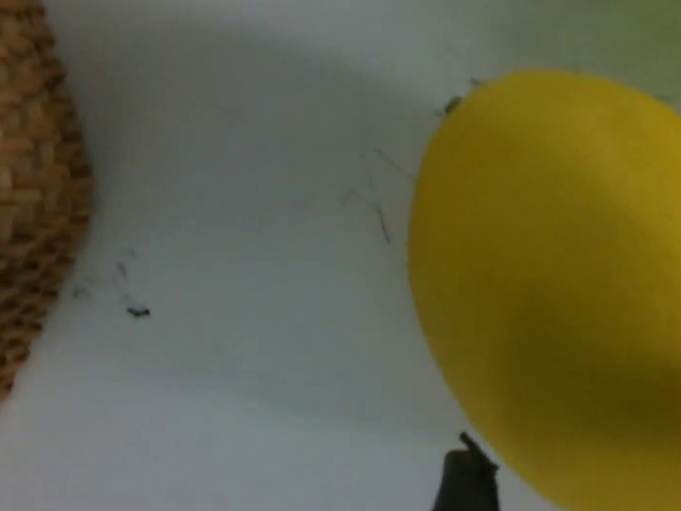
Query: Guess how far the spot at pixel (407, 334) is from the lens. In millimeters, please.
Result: I'd estimate 182 mm.
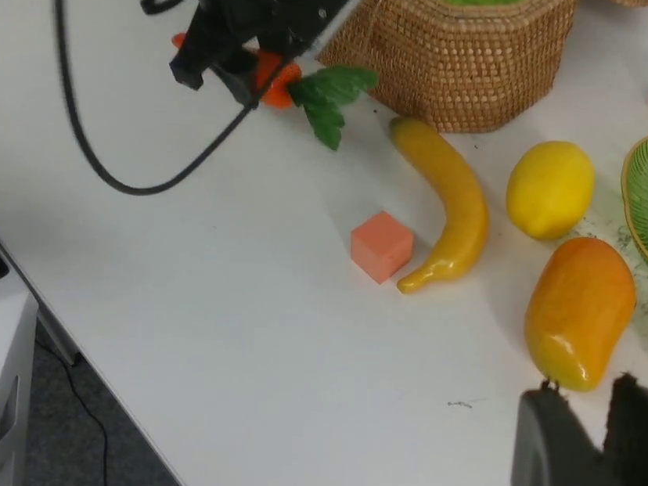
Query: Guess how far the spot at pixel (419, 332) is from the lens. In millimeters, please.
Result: I'd estimate 532 mm.
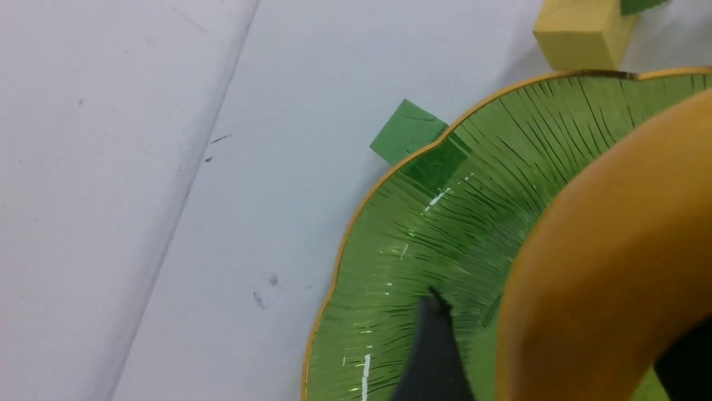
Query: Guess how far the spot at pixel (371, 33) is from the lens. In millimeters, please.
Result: I'd estimate 397 mm.
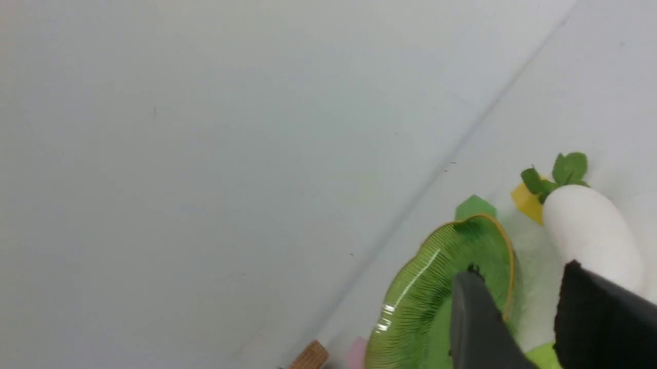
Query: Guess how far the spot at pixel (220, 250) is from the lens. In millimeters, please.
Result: I'd estimate 840 mm.
